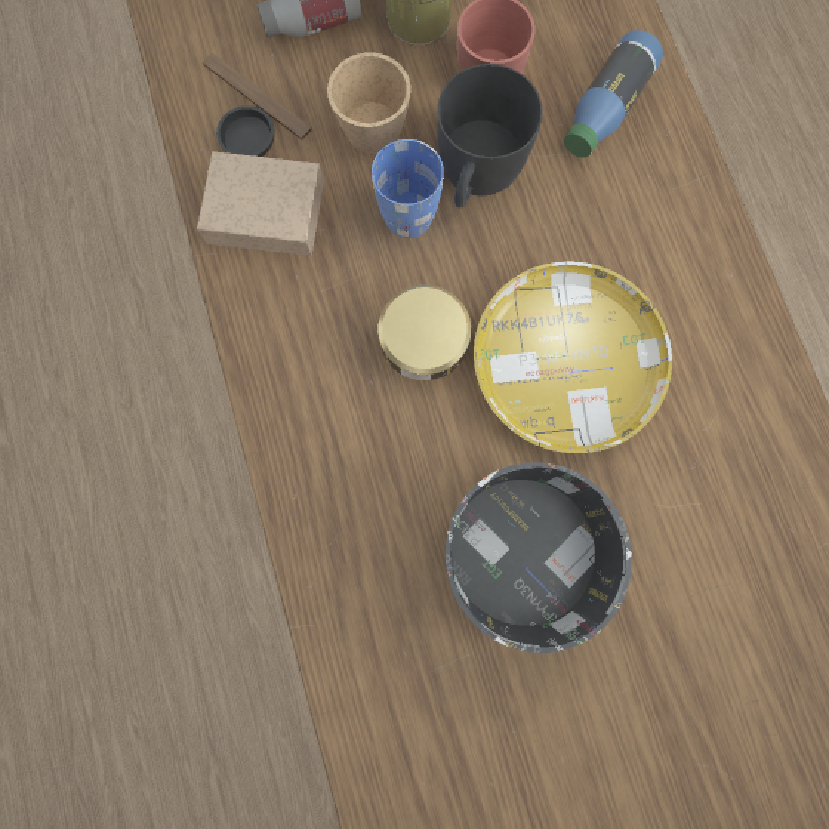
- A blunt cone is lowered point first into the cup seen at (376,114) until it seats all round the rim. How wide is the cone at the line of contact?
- About 70 mm.
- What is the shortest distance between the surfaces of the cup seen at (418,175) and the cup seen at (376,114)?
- About 33 mm.
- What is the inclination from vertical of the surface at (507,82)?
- About 1°.
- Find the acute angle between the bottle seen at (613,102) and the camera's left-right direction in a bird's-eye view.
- About 57°.
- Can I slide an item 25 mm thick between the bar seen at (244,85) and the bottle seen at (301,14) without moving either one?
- Yes.
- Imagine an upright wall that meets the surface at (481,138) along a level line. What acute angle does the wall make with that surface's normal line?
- About 0°.
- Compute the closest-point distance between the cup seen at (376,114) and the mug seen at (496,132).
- About 29 mm.
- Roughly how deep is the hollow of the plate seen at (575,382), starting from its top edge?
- About 16 mm.
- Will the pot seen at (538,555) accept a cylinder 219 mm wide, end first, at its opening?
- No.
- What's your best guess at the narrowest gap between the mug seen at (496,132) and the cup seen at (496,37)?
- About 14 mm.
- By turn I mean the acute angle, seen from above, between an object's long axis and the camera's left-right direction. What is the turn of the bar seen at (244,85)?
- About 39°.
